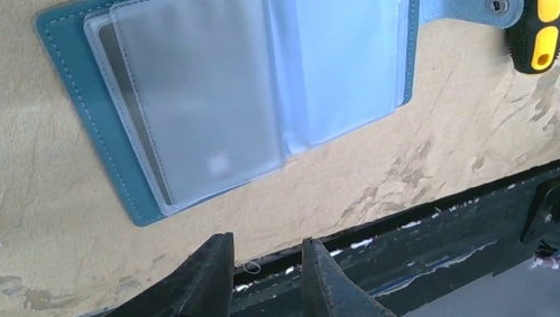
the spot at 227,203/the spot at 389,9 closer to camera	spot at 389,9
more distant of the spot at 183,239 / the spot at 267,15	spot at 183,239
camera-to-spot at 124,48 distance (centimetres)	16.9
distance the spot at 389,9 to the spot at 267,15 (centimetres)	6.1
